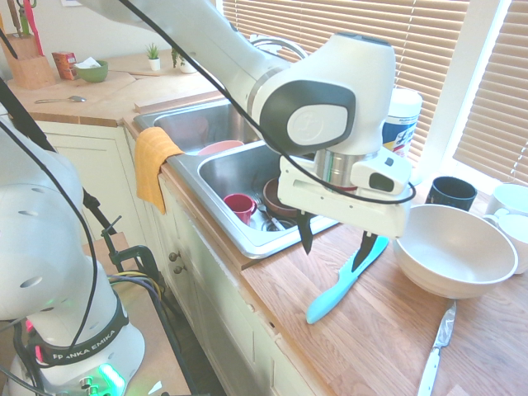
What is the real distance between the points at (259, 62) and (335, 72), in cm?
11.0
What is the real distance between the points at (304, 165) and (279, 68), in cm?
15.8
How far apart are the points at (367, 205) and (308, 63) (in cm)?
20.8
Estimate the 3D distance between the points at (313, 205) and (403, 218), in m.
0.130
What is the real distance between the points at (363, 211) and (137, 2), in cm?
35.7
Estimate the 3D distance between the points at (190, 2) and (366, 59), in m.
0.195
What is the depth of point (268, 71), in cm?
37.1
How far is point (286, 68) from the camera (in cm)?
35.6
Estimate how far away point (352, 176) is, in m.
0.416
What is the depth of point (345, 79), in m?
0.350
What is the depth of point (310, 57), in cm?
35.7
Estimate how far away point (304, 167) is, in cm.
47.9
